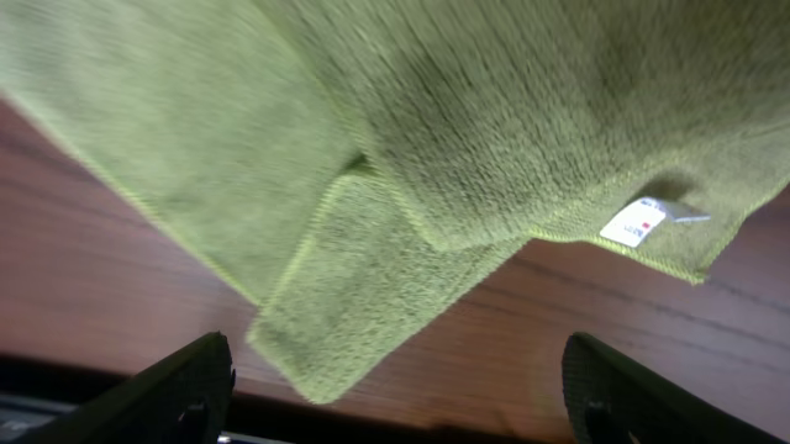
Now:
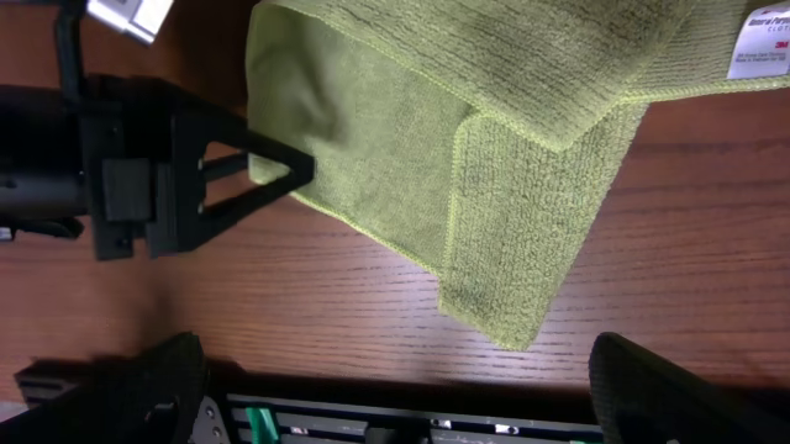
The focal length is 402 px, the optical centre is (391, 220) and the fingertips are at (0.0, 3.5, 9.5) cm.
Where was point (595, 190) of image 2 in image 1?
[456, 293]
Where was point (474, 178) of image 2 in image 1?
[338, 231]
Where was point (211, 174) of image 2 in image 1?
out of view
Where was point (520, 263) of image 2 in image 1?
[356, 336]
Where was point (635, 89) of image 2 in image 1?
[537, 228]
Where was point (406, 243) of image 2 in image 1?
[228, 263]
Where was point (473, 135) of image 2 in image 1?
[356, 185]
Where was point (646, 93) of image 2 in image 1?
[543, 232]
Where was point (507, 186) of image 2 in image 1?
[372, 254]
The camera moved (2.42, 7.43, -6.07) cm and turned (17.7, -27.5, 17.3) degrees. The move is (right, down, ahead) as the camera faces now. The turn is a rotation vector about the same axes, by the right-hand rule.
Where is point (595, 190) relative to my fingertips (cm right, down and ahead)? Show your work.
Same point in image 1: (456, 293)
Lens distortion: small
Corrected for the turn = (456, 293) rotated by (-17.7, 27.5, -17.3) degrees = (767, 404)
Shift in y = 404 - 190 = 214 px
Pixels from centre = 404 - 220 = 184 px
Depth = (focal length · move down - pixels from centre · move ahead) / shift = (402 · 7.43 - 184 · (-6.07)) / 214 = (2986.86 - (-1116.88)) / 214 = 4103.74 / 214 = 19.2 cm
Right of the camera = (x - centre x) · depth / focal length = (595 - 391) · 19.2 / 402 = 9.7 cm
Down from the camera = (y - centre y) · depth / focal length = (190 - 220) · 19.2 / 402 = -1.4 cm
From the fingertips = (right, down, depth) - fingertips = (9.7, -1.4, 19.2) - (0.0, 3.5, 9.5) = (9.7, -4.9, 9.7) cm
If I closed now, would that point be between the fingertips? no
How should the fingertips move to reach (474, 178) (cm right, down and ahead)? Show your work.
Same point in image 1: (338, 231)
Lens distortion: small
Corrected for the turn = (338, 231) rotated by (-17.7, 27.5, -17.3) degrees = (566, 351)
Shift in y = 351 - 178 = 173 px
Pixels from centre = 351 - 220 = 131 px
Depth = (focal length · move down - pixels from centre · move ahead) / shift = (402 · 7.43 - 131 · (-6.07)) / 173 = (2986.86 - (-795.17)) / 173 = 3782.03 / 173 = 21.9 cm
Right of the camera = (x - centre x) · depth / focal length = (474 - 391) · 21.9 / 402 = 4.5 cm
Down from the camera = (y - centre y) · depth / focal length = (178 - 220) · 21.9 / 402 = -2.3 cm
From the fingertips = (right, down, depth) - fingertips = (4.5, -2.3, 21.9) - (0.0, 3.5, 9.5) = (4.5, -5.8, 12.4) cm
If I closed now, would that point be between the fingertips? no
